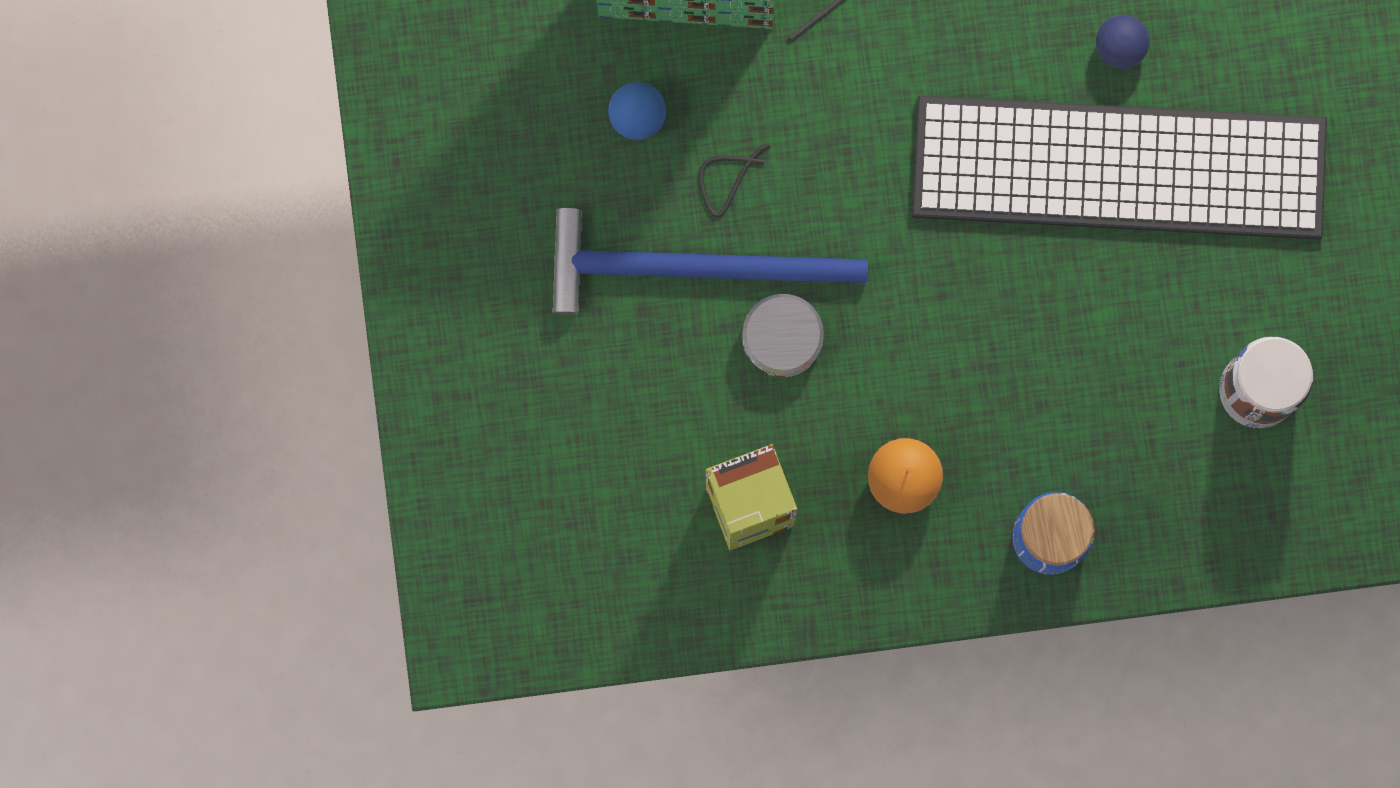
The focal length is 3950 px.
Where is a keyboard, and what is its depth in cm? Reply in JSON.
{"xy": [1119, 167], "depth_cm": 418.1}
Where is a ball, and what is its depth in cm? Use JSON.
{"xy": [1122, 41], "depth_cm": 415.5}
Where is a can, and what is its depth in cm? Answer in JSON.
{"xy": [782, 335], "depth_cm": 413.9}
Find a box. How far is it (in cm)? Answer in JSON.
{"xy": [750, 497], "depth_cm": 395.1}
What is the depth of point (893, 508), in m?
4.105
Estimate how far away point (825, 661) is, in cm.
477.1
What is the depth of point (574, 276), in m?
4.159
